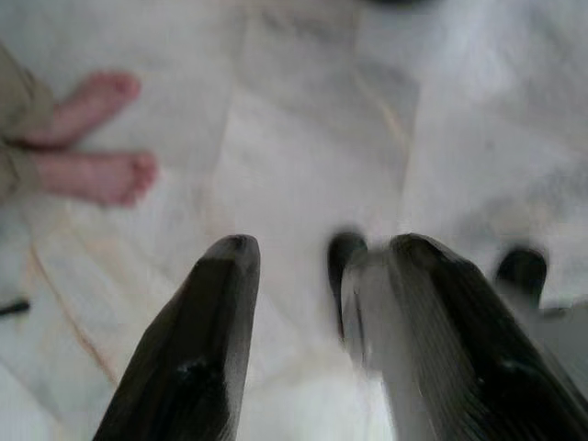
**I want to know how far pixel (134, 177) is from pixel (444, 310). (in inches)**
26.3 in

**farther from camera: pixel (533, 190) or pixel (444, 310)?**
pixel (533, 190)

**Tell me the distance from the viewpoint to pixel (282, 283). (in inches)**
25.0 in

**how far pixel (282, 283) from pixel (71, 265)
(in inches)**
15.3 in

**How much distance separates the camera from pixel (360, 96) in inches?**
25.4 in

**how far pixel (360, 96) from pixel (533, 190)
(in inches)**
12.9 in

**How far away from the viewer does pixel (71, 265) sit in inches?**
26.4 in

